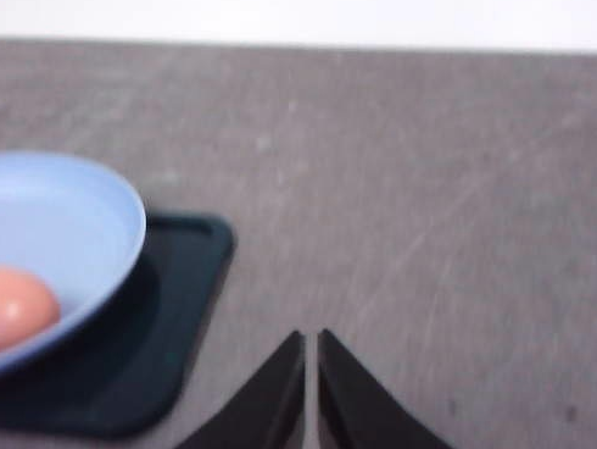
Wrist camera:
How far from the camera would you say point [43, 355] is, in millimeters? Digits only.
275
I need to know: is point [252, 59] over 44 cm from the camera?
yes
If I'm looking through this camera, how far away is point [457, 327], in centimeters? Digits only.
29.2
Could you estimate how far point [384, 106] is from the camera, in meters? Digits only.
0.536
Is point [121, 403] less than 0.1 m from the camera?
no
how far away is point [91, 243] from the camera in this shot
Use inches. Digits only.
13.3
